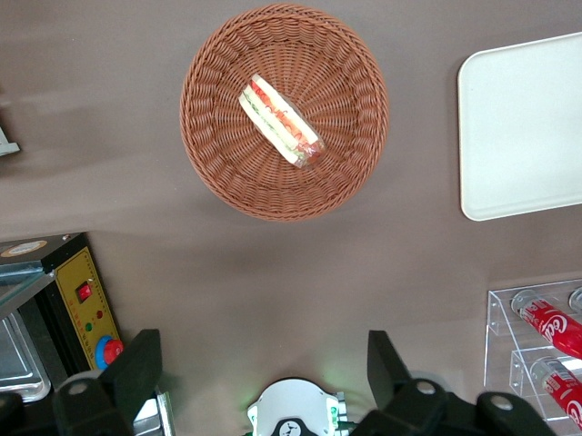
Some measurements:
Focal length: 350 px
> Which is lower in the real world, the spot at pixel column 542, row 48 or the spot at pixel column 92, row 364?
the spot at pixel column 542, row 48
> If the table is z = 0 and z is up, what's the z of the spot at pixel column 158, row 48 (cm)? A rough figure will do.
0 cm
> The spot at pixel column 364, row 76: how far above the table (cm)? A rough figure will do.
5 cm
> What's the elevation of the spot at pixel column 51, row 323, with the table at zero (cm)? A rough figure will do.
14 cm
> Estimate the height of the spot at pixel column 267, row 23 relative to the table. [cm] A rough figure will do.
5 cm
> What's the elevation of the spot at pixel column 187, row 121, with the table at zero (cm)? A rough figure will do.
6 cm
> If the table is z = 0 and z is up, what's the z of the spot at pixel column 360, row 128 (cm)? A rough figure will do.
2 cm
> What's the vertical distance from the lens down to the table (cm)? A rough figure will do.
57 cm
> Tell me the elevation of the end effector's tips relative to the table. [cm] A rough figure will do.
43 cm
